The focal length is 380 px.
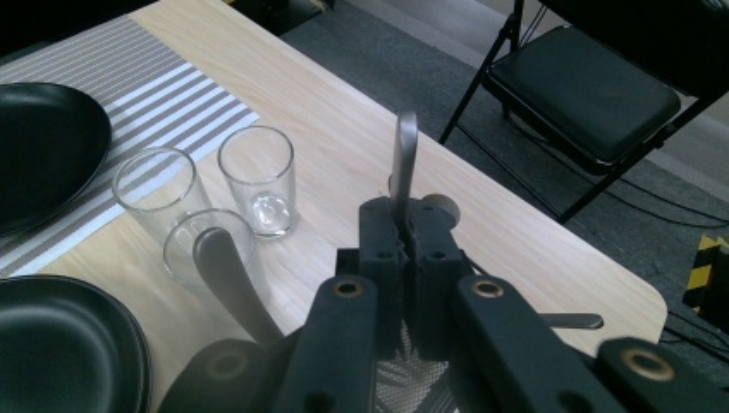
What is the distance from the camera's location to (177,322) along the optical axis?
0.341m

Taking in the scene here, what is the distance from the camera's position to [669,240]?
1251mm

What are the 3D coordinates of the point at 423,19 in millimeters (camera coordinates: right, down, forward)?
(276, -854, 1710)

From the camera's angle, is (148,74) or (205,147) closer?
(205,147)

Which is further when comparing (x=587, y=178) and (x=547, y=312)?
(x=587, y=178)

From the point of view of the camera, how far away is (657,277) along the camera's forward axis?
117.7 cm

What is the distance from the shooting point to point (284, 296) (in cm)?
36.2

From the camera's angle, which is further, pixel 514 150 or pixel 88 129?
pixel 514 150

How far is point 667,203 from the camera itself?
1330 millimetres

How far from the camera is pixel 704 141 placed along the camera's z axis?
4.205 feet

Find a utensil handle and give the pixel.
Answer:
(404, 159)

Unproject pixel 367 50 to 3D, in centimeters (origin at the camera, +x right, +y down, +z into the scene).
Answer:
(1.4, -65.2, 157.1)

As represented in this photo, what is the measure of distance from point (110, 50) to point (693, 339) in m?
1.552

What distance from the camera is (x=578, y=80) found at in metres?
0.941

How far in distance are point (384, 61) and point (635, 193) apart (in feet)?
3.525

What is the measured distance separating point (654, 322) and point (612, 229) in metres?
1.025

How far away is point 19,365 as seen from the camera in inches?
11.78

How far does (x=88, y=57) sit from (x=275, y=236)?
1.275 ft
